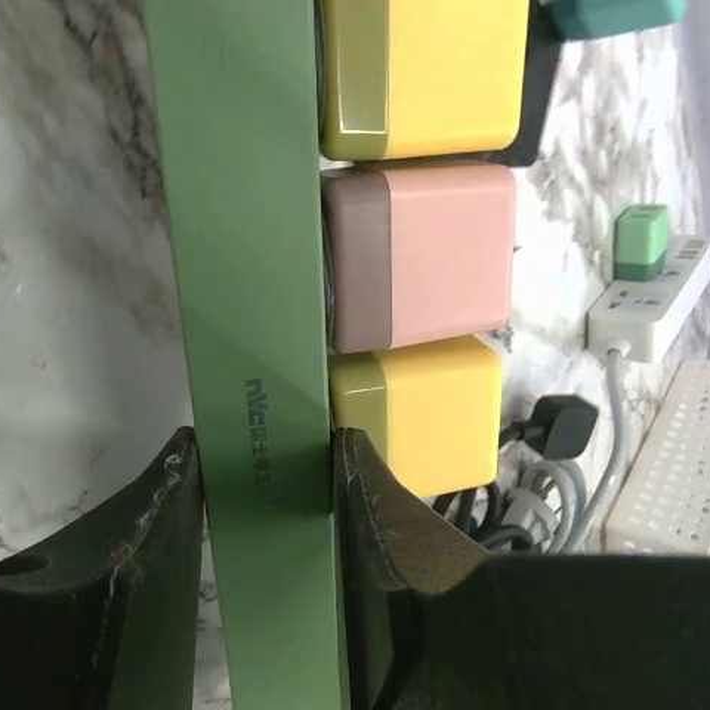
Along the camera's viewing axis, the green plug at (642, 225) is 45.3 cm out.
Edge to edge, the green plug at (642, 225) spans 3.9 cm.
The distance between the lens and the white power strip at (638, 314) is 43.4 cm.
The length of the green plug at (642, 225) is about 5.5 cm.
